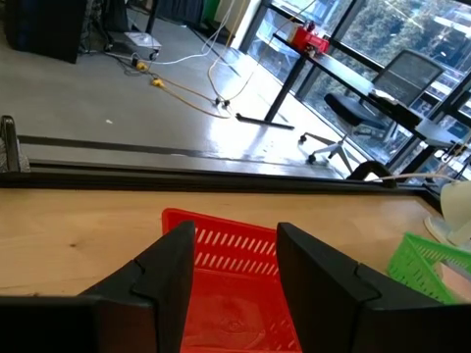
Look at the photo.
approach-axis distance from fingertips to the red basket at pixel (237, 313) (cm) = 12
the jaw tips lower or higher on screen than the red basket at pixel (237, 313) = higher
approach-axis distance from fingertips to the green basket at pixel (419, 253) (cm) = 23
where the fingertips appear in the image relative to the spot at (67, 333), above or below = above
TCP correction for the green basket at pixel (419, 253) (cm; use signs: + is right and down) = 25, 16
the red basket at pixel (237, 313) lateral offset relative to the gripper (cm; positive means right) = 2
